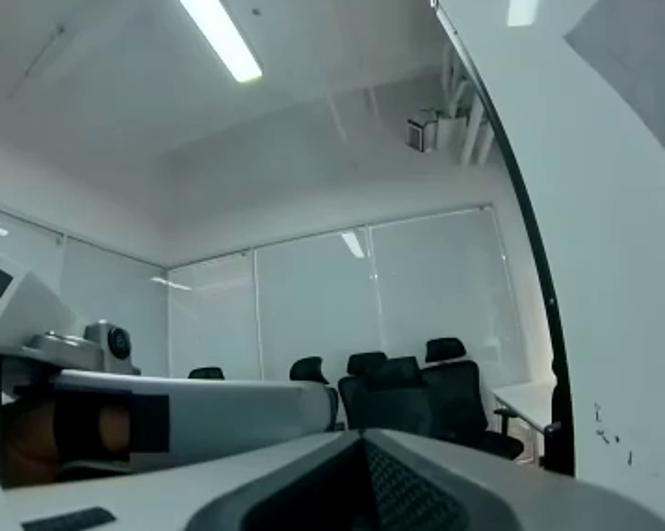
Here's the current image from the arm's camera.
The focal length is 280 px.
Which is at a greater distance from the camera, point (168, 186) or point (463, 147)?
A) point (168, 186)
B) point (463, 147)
A)
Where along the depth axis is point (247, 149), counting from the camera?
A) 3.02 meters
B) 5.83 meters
A)
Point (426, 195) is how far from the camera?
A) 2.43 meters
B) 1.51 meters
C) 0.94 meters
A)
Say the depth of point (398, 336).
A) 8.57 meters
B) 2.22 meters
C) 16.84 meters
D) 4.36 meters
B)
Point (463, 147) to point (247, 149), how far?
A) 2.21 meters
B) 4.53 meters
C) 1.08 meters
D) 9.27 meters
A)
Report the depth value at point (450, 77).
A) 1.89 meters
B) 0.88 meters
A)
